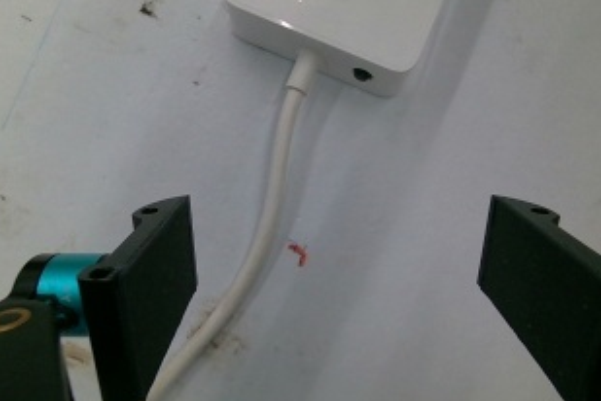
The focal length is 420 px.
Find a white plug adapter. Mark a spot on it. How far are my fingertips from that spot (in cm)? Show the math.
Where the fingertips would meet: pixel (337, 246), depth ≈ 11.4 cm
White plug adapter: pixel (362, 24), depth ≈ 17.1 cm
Forward = object depth - fingertip depth = 17.1 - 11.4 = 5.7 cm
Right of the fingertips ≈ 1.5 cm
Down from the fingertips ≈ -8.6 cm
Distance = √(forward² + right² + down²) = √(5.7² + 1.5² + (-8.6)²) = 10.4 cm
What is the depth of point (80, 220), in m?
0.195
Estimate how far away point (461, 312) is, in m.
0.194
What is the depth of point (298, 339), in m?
0.192
